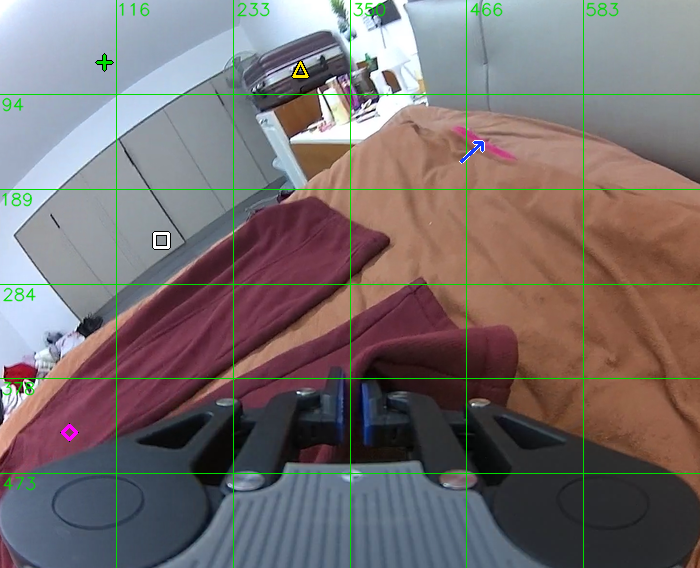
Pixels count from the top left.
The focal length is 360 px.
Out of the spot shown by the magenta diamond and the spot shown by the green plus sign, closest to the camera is the spot shown by the magenta diamond.
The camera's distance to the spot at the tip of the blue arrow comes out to 488 millimeters.
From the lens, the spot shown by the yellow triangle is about 1352 millimeters away.
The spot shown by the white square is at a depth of 2727 millimeters.
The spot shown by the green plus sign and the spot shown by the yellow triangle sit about 1612 millimeters from each other.
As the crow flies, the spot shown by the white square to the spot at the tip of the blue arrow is 2861 millimeters.
